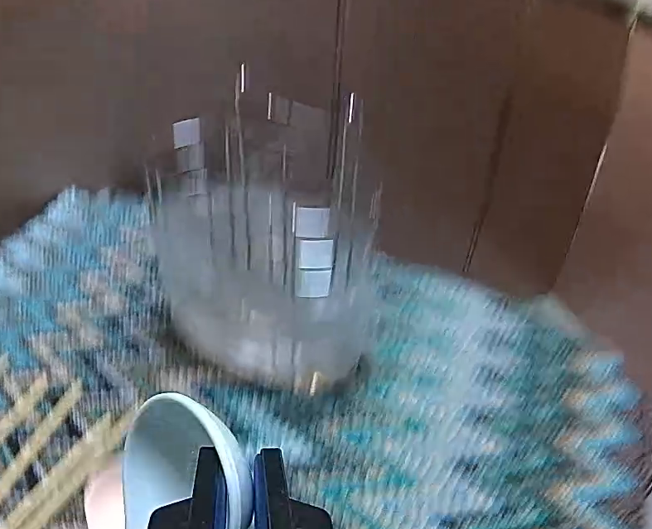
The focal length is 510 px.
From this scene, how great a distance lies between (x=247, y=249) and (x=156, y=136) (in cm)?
31.2

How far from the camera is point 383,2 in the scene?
553mm

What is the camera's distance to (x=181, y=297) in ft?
1.073

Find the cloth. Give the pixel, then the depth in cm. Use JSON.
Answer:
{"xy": [476, 473], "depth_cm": 27.8}

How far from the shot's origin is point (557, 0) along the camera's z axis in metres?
0.651

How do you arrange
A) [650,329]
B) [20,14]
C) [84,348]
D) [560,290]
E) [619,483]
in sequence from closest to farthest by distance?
[619,483] < [84,348] < [20,14] < [650,329] < [560,290]

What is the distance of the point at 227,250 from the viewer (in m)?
0.283

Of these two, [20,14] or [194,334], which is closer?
[194,334]

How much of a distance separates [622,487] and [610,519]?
0.094 feet

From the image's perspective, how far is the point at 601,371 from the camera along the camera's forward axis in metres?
0.358

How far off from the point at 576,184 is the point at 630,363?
0.367 meters

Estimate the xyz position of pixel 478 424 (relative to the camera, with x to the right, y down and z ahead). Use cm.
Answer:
(10.1, 9.9, 30.9)

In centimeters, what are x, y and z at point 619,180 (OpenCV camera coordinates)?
(57.3, -17.8, 86.8)

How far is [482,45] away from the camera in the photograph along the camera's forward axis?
0.646 meters

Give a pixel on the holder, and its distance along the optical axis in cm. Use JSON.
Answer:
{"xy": [269, 266], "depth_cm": 27.7}

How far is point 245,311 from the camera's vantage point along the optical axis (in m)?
0.298

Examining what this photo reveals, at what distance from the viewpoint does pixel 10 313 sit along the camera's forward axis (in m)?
0.355

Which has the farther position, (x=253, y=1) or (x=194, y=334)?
(x=253, y=1)

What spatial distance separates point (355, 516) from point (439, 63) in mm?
573
